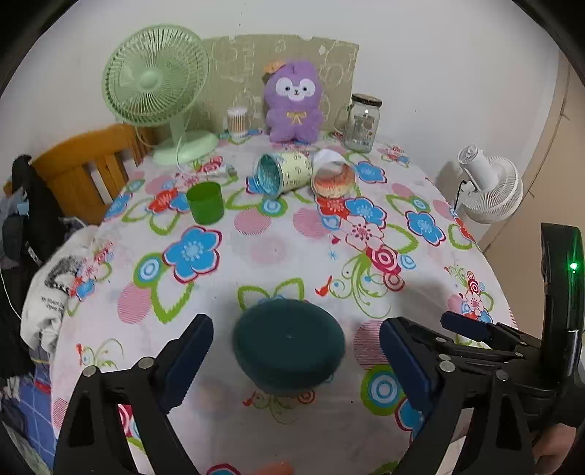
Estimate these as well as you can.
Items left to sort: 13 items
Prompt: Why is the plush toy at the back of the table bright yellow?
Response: The plush toy at the back is purple, not yellow.

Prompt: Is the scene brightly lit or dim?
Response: Brightly lit

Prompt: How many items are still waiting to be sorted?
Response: There are 13 items left to sort.

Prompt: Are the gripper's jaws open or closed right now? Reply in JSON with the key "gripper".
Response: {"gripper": "open"}

Prompt: The table at (263, 251) or the dark teal cup at (288, 345), farther from camera?
Response: table

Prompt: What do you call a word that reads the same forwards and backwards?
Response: A palindrome

